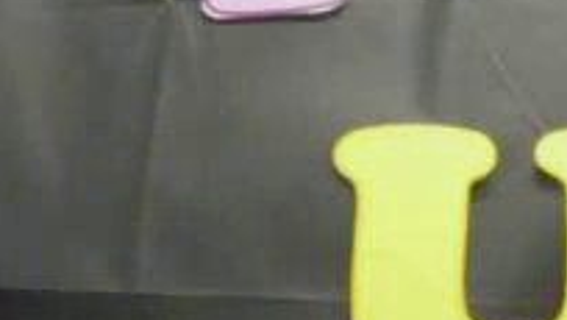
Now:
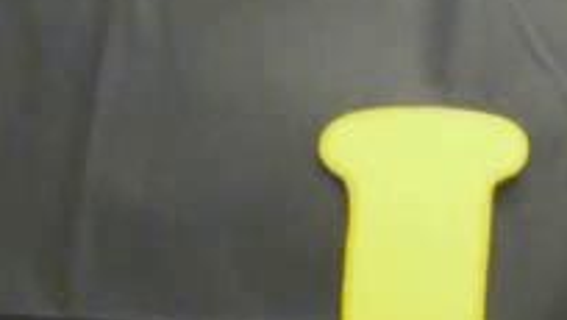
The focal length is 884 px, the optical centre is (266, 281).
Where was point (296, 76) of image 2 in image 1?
[313, 100]
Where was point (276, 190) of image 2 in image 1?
[299, 190]
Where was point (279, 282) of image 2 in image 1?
[301, 261]
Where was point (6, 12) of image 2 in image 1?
[74, 47]
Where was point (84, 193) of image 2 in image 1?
[142, 193]
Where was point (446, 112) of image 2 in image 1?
[432, 128]
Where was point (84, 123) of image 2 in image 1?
[142, 138]
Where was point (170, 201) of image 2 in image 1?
[213, 200]
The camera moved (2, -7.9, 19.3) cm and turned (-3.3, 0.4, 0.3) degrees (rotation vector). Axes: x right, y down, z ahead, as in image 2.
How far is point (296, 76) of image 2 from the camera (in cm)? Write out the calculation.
In image 1: (313, 100)
Lens distortion: too large to triangulate
Depth ~ 79.5 cm
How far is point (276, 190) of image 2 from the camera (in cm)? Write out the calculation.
In image 1: (299, 190)
Lens distortion: too large to triangulate
Depth ~ 77.9 cm
